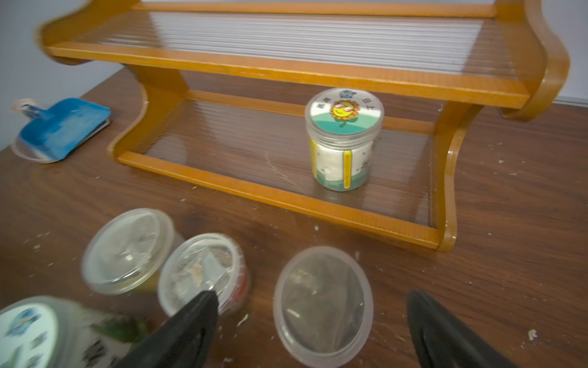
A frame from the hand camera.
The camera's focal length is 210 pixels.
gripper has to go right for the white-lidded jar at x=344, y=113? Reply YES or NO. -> YES
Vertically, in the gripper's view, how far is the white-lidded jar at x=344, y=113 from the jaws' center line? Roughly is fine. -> 0.05 m up
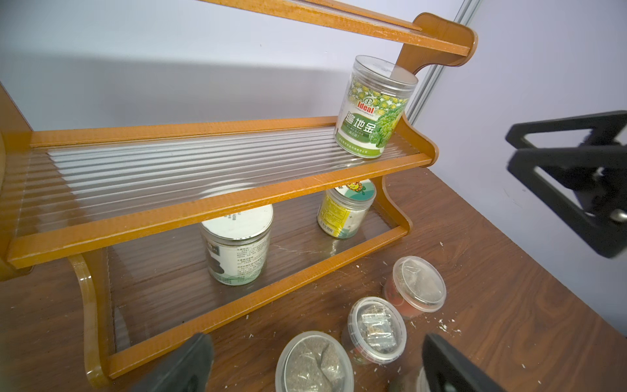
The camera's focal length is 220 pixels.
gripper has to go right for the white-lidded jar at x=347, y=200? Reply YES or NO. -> YES
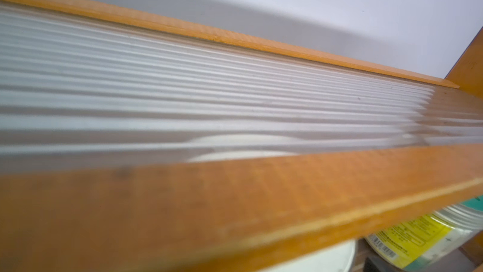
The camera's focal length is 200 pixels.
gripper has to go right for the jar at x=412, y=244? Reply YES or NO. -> YES
